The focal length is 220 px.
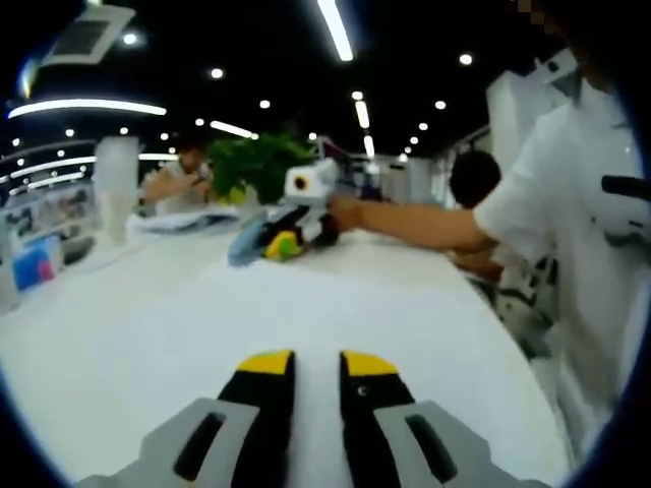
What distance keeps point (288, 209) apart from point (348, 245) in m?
0.127

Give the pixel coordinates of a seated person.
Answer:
(178, 183)

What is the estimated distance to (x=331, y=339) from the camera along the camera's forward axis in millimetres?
145

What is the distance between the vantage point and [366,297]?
207 mm

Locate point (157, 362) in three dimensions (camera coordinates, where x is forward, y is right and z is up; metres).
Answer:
(0.096, -0.108, -0.071)

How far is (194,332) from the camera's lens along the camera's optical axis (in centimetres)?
13.4

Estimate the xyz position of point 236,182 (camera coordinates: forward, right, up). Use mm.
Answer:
(529, -236, 187)

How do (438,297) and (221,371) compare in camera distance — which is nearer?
(221,371)

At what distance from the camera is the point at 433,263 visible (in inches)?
12.30

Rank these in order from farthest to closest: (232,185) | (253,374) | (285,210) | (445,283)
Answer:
1. (232,185)
2. (285,210)
3. (445,283)
4. (253,374)

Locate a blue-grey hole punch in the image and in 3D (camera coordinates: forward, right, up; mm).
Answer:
(246,239), at (258, -96, 16)

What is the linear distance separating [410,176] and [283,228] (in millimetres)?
6815

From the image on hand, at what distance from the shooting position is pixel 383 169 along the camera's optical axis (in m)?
6.299

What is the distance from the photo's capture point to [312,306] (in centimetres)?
18.8

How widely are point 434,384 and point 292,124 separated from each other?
200.5 cm

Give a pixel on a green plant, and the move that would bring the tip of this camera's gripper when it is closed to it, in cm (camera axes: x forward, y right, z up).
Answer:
(259,163), offset (36.0, -15.5, 26.8)

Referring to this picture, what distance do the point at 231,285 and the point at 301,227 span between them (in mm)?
138

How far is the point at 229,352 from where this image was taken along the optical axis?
122 mm

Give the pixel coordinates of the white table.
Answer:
(81,336)

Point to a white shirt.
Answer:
(580, 224)

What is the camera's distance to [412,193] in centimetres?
623.9

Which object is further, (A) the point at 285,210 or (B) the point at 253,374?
(A) the point at 285,210
